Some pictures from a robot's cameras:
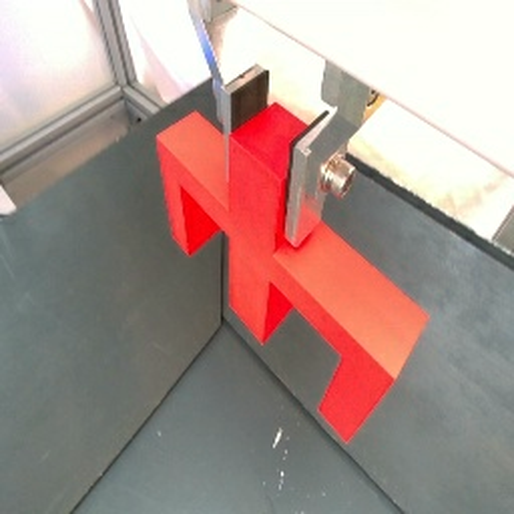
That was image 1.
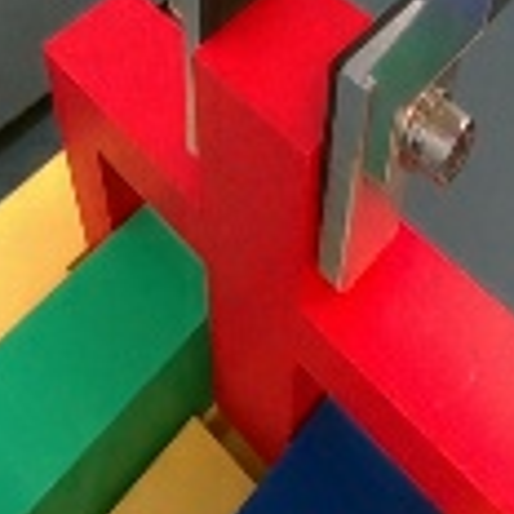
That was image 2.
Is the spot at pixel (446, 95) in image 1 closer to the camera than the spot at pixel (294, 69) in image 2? Yep
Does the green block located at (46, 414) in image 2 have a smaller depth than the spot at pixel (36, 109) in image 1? Yep
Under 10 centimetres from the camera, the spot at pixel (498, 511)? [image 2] Nope
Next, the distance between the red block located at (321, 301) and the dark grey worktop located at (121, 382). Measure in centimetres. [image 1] 27.4
